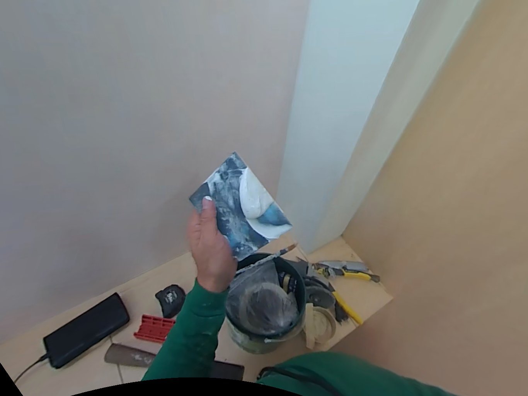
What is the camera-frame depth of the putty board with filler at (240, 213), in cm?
40.5
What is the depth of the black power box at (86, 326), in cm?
64.2
